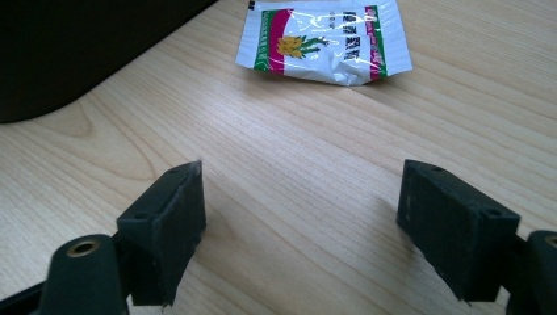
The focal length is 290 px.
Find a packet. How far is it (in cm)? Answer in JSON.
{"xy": [330, 42], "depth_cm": 13.9}
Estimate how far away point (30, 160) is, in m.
0.116
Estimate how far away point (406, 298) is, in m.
0.092
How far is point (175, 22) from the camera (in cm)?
15.3
